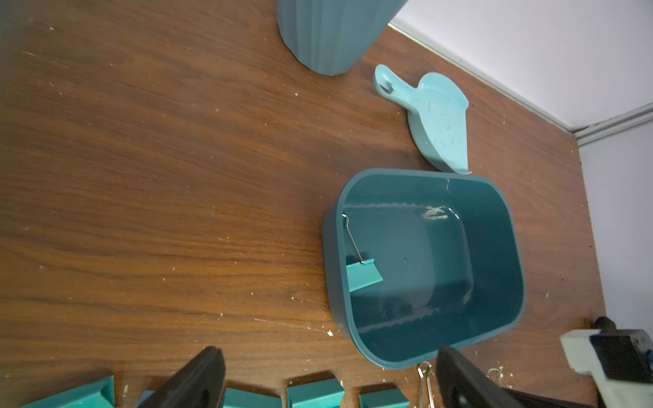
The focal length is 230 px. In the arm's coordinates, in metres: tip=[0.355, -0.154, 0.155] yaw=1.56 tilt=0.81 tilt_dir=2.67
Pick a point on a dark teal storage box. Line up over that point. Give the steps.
Dark teal storage box: pixel (432, 224)
Where the gripper would land: (265, 306)
Error right in the image ≈ 0.221 m
Error up in the image ≈ 0.089 m
Image right, in the arm's axes = (cos(yaw), sin(yaw)) = (cos(1.56), sin(1.56)) = (0.011, 1.000)
Image up, in the arm's axes = (-sin(yaw), cos(yaw)) = (-1.000, 0.011)
Move = error right · image right + error up · image up = 0.221 · (0.011, 1.000) + 0.089 · (-1.000, 0.011) = (-0.087, 0.222) m
Goal = tip + move = (0.355, -0.154) + (-0.087, 0.222) = (0.268, 0.068) m
Distance to move = √((-0.087)² + 0.222²) = 0.238 m
Lined up to begin with (within 0.02 m)? 0.238 ≥ 0.02, so no
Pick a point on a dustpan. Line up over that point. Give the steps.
Dustpan: pixel (436, 104)
Where the gripper would land: (265, 306)
Error right in the image ≈ 0.250 m
Error up in the image ≈ 0.274 m
Image right, in the arm's axes = (cos(yaw), sin(yaw)) = (cos(1.56), sin(1.56)) = (0.011, 1.000)
Image up, in the arm's axes = (-sin(yaw), cos(yaw)) = (-1.000, 0.011)
Move = error right · image right + error up · image up = 0.250 · (0.011, 1.000) + 0.274 · (-1.000, 0.011) = (-0.271, 0.253) m
Goal = tip + move = (0.355, -0.154) + (-0.271, 0.253) = (0.084, 0.099) m
Distance to move = √((-0.271)² + 0.253²) = 0.371 m
Lined up to begin with (within 0.02 m)? 0.371 ≥ 0.02, so no
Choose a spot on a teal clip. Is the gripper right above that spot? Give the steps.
Teal clip: pixel (323, 394)
Where the gripper would land: (265, 306)
Error right in the image ≈ 0.055 m
Error up in the image ≈ -0.074 m
Image right, in the arm's axes = (cos(yaw), sin(yaw)) = (cos(1.56), sin(1.56)) = (0.011, 1.000)
Image up, in the arm's axes = (-sin(yaw), cos(yaw)) = (-1.000, 0.011)
Move = error right · image right + error up · image up = 0.055 · (0.011, 1.000) + (-0.074) · (-1.000, 0.011) = (0.075, 0.054) m
Goal = tip + move = (0.355, -0.154) + (0.075, 0.054) = (0.430, -0.100) m
Distance to move = √(0.075² + 0.054²) = 0.092 m
Lined up (within 0.02 m)? 0.092 ≥ 0.02, so no
